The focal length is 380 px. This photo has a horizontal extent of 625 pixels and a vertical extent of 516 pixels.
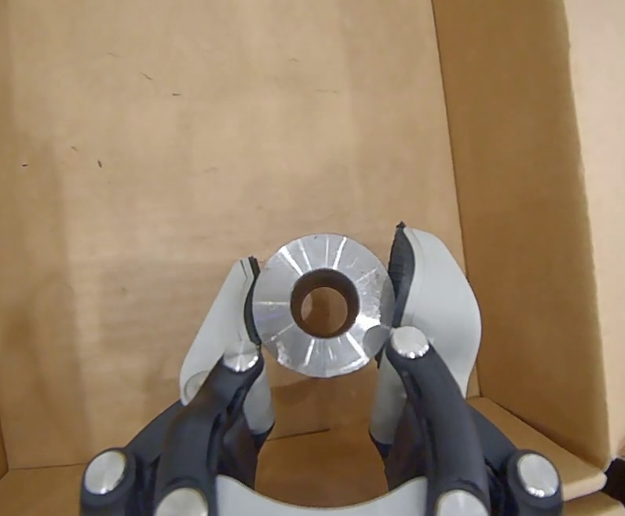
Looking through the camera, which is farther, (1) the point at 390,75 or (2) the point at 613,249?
(1) the point at 390,75

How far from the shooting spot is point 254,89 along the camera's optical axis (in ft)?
0.531

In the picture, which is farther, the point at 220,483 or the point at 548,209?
the point at 548,209

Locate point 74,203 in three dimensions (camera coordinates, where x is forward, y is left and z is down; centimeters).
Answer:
(15.5, 9.6, -2.2)

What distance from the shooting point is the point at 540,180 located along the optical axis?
0.393 feet

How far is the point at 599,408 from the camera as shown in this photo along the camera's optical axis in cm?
10.5

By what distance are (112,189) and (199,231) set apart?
3.8 cm

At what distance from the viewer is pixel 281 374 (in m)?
0.161

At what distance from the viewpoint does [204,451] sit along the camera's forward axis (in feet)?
0.229

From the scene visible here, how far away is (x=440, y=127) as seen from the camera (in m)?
0.168

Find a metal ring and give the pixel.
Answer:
(280,319)

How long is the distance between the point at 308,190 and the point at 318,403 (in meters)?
0.092

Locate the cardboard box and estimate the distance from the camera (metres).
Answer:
(162, 96), 0.159 metres

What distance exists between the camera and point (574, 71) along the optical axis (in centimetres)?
10.5

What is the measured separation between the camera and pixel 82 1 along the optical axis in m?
0.156

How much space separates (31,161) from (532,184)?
192 mm

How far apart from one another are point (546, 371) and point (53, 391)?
0.189 metres

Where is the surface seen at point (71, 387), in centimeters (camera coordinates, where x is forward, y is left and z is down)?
(15.4, 9.7, 5.2)

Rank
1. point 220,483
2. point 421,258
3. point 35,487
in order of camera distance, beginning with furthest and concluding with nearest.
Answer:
point 35,487 > point 421,258 > point 220,483
